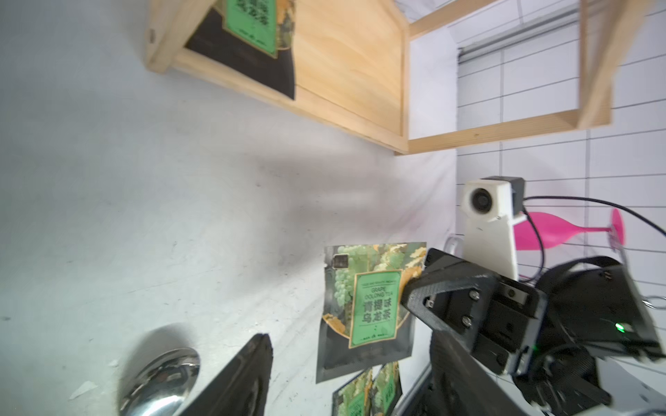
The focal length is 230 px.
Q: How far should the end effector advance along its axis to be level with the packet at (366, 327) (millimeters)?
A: about 40 millimeters
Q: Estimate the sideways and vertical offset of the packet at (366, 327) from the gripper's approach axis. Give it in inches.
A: right by 0.6 inches and down by 1.7 inches
